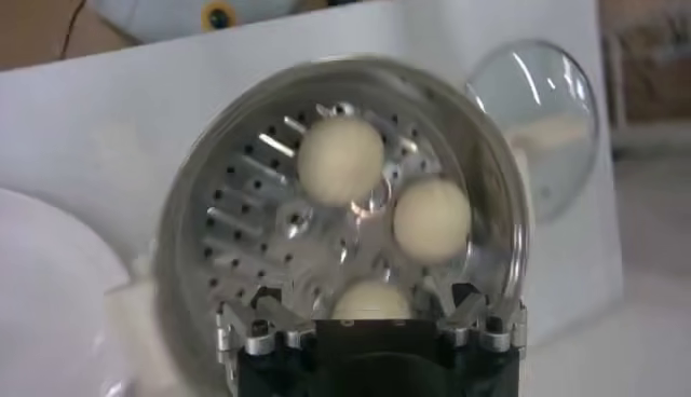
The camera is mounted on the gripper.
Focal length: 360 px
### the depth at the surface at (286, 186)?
0.314 meters

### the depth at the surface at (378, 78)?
0.301 meters

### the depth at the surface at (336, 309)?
0.332 meters

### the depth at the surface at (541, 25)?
0.558 meters

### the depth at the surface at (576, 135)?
0.536 meters

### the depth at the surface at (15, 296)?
0.371 meters

